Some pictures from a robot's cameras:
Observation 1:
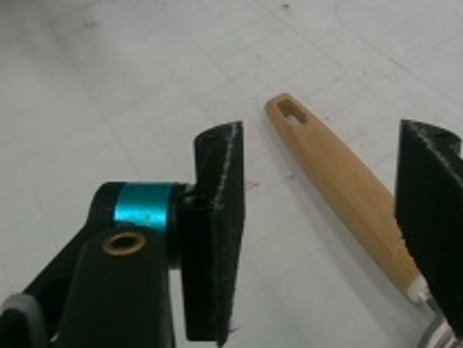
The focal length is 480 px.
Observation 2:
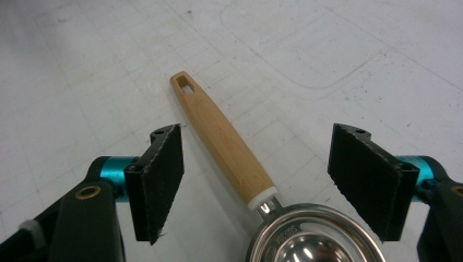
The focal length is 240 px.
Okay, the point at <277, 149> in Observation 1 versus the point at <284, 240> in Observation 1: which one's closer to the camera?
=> The point at <284, 240> in Observation 1
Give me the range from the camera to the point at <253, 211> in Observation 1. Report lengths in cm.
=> About 21.8cm
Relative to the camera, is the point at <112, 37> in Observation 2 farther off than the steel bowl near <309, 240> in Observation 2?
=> Yes
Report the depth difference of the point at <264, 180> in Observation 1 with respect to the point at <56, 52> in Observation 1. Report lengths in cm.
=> About -9.9cm
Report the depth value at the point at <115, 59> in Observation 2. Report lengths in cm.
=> About 22.0cm
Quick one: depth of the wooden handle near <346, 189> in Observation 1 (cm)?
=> About 19.4cm
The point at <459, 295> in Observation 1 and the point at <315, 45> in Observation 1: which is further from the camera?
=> The point at <315, 45> in Observation 1
